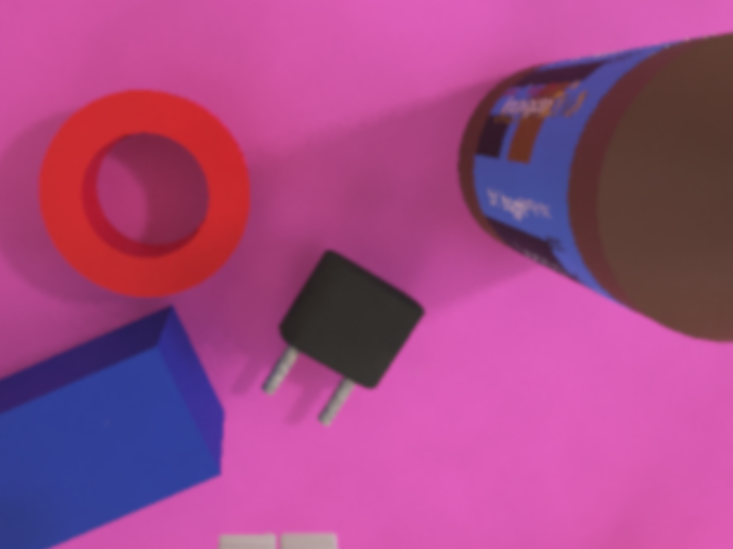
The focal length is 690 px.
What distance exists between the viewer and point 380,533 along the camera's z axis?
0.735 feet

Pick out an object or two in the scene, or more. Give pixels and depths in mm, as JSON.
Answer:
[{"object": "charger", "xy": [345, 328], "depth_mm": 188}]

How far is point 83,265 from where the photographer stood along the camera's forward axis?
0.559 feet

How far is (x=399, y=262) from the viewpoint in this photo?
205 millimetres

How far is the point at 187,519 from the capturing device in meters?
0.212

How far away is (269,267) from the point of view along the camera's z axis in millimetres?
198

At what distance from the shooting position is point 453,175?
20.2cm
